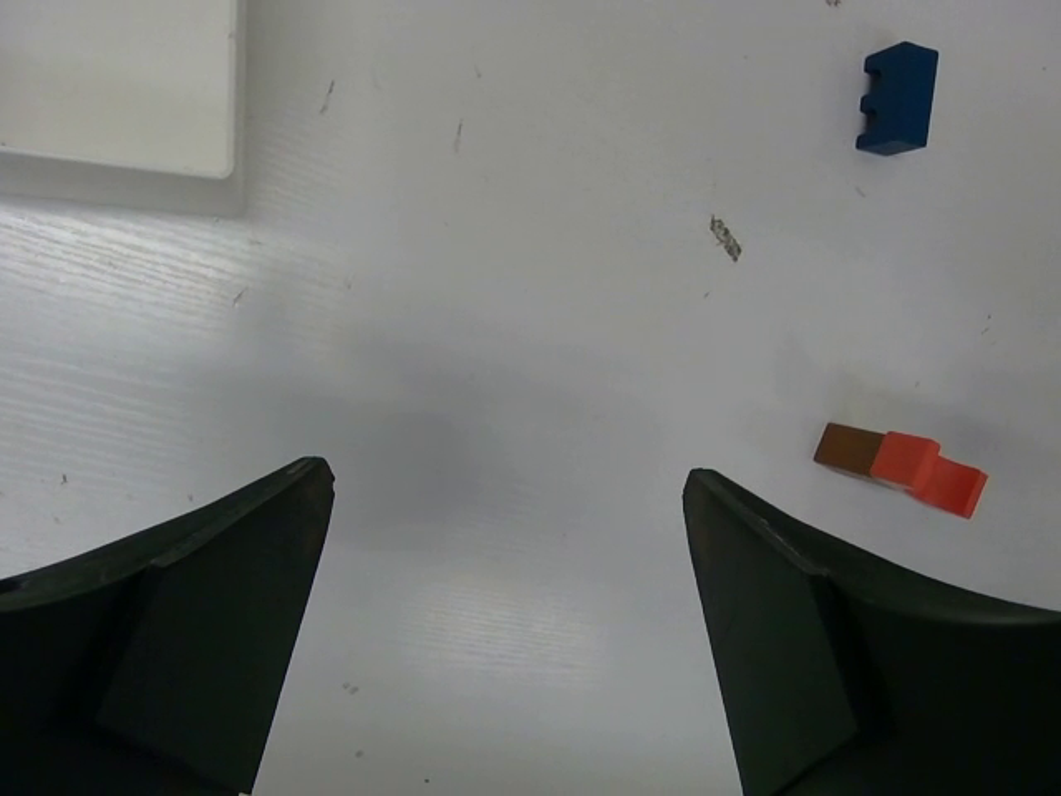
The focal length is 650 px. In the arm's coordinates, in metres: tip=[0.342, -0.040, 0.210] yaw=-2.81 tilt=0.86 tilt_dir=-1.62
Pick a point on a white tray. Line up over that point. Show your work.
White tray: at (116, 83)
Going straight down, the gripper lands at: (366, 398)
Gap right in the image ≈ -0.103 m
Gap up in the image ≈ 0.137 m
Image right, in the arm's axes = (cos(yaw), sin(yaw)) = (cos(-2.81), sin(-2.81)) = (-0.946, -0.326)
Image up, in the arm's axes = (-sin(yaw), cos(yaw)) = (0.326, -0.946)
Move = gap right × image right + gap up × image up = -0.103 × (-0.946, -0.326) + 0.137 × (0.326, -0.946) = (0.142, -0.096) m
Goal = tip + move = (0.342, -0.040) + (0.142, -0.096) = (0.484, -0.136) m
Distance to move = √(0.142² + (-0.096)²) = 0.171 m
Lined up already (within 0.02 m)? 0.171 ≥ 0.02, so no
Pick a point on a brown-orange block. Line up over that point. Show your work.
Brown-orange block: at (849, 450)
Going straight down, the gripper lands at: (366, 398)
Gap right in the image ≈ 0.306 m
Gap up in the image ≈ -0.040 m
Image right, in the arm's axes = (cos(yaw), sin(yaw)) = (cos(-2.81), sin(-2.81)) = (-0.946, -0.326)
Image up, in the arm's axes = (-sin(yaw), cos(yaw)) = (0.326, -0.946)
Move = gap right × image right + gap up × image up = 0.306 × (-0.946, -0.326) + (-0.040) × (0.326, -0.946) = (-0.303, -0.062) m
Goal = tip + move = (0.342, -0.040) + (-0.303, -0.062) = (0.039, -0.102) m
Distance to move = √((-0.303)² + (-0.062)²) = 0.309 m
Lined up already (within 0.02 m)? 0.309 ≥ 0.02, so no
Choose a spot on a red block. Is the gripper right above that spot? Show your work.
Red block: at (925, 471)
Going straight down, the gripper lands at: (366, 398)
Gap right in the image ≈ 0.296 m
Gap up in the image ≈ -0.041 m
Image right, in the arm's axes = (cos(yaw), sin(yaw)) = (cos(-2.81), sin(-2.81)) = (-0.946, -0.326)
Image up, in the arm's axes = (-sin(yaw), cos(yaw)) = (0.326, -0.946)
Move = gap right × image right + gap up × image up = 0.296 × (-0.946, -0.326) + (-0.041) × (0.326, -0.946) = (-0.293, -0.058) m
Goal = tip + move = (0.342, -0.040) + (-0.293, -0.058) = (0.049, -0.098) m
Distance to move = √((-0.293)² + (-0.058)²) = 0.299 m
Lined up (within 0.02 m)? 0.299 ≥ 0.02, so no
